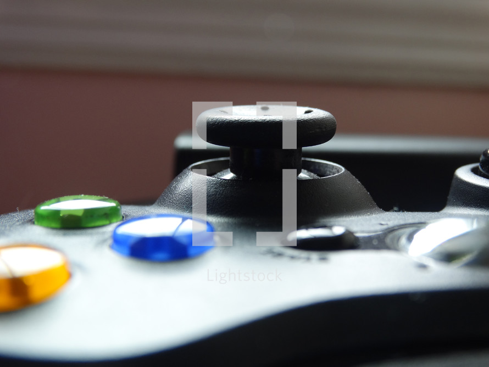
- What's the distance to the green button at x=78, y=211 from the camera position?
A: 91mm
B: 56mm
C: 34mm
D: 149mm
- A
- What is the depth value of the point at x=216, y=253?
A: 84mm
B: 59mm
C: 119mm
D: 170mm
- A
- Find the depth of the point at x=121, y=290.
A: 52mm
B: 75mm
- B
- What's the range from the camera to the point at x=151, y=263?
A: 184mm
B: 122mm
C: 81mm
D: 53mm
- C
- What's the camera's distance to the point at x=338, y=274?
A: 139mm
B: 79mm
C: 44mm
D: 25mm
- B
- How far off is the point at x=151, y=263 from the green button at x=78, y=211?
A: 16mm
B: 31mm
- A
